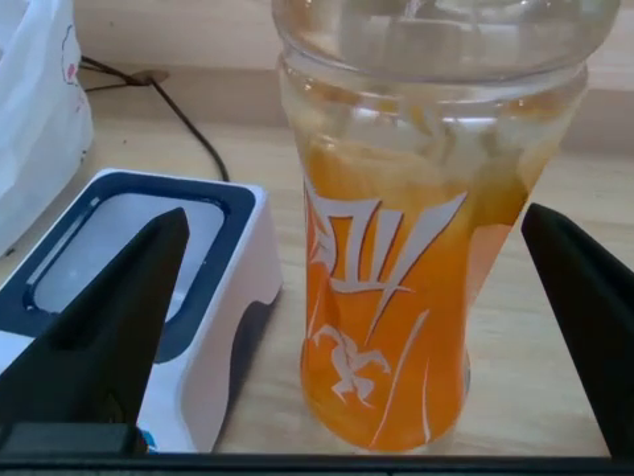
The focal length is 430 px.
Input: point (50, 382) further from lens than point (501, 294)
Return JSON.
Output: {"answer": false}
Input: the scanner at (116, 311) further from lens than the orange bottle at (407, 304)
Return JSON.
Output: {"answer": false}
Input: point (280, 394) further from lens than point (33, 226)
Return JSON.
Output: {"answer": false}
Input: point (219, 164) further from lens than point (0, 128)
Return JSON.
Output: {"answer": true}
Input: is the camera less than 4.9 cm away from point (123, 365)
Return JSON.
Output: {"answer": false}
